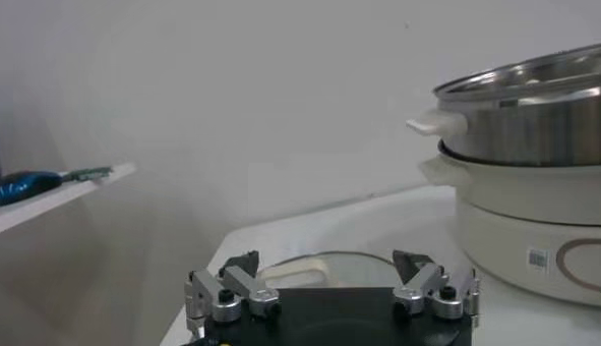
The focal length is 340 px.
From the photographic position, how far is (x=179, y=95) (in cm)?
70.8

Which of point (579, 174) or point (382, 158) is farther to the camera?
point (382, 158)

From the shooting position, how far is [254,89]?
0.693 meters

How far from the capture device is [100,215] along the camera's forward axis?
2.591 feet

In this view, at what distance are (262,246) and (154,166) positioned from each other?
322 mm

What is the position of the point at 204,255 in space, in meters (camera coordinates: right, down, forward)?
(-0.227, 0.197, 0.797)

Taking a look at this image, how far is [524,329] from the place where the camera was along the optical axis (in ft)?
1.004

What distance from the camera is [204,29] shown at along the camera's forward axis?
0.671 meters

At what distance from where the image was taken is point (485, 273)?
0.394 metres

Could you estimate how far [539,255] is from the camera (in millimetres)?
312

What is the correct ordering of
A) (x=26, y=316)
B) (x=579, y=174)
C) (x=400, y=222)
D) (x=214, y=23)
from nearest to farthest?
1. (x=579, y=174)
2. (x=400, y=222)
3. (x=214, y=23)
4. (x=26, y=316)

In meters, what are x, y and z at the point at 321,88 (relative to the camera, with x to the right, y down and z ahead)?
(0.044, -0.172, 0.682)

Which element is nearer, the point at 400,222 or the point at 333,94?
the point at 400,222

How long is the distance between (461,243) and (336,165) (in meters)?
0.333

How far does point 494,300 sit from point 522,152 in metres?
0.166

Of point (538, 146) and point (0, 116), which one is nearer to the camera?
point (538, 146)

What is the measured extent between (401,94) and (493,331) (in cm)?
47.8

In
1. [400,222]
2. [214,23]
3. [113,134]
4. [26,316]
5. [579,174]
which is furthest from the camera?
[26,316]

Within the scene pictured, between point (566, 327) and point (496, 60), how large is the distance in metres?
0.522

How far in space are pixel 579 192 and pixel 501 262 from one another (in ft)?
0.372

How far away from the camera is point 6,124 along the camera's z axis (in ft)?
2.472

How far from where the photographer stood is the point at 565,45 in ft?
2.056

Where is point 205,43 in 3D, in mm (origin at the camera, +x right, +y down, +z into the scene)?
(-190, -260, 678)
